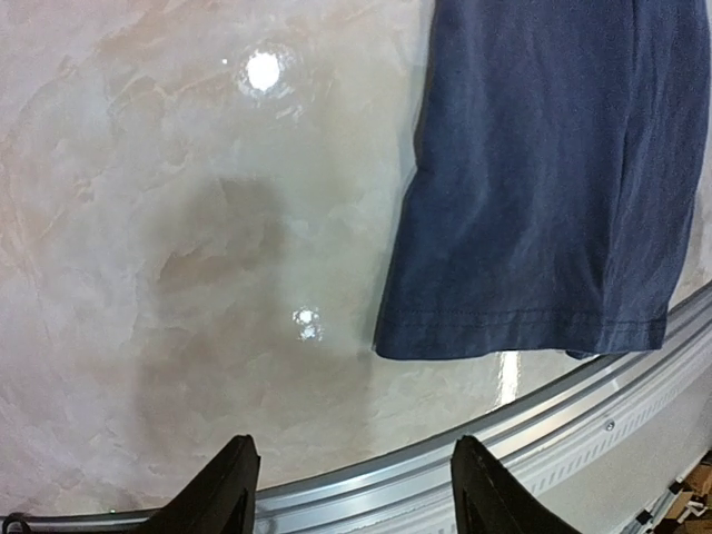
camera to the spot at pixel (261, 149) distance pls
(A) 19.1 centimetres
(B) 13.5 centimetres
(B)
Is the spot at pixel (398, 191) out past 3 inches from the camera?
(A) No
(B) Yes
(B)
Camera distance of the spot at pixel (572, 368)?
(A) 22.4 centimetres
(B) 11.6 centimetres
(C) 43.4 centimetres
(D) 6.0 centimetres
(A)
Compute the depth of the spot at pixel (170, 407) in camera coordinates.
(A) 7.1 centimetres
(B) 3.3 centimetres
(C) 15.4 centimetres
(C)
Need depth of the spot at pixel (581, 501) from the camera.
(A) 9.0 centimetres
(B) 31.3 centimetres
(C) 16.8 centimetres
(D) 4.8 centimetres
(B)
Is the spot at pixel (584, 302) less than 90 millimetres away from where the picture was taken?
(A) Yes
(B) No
(B)
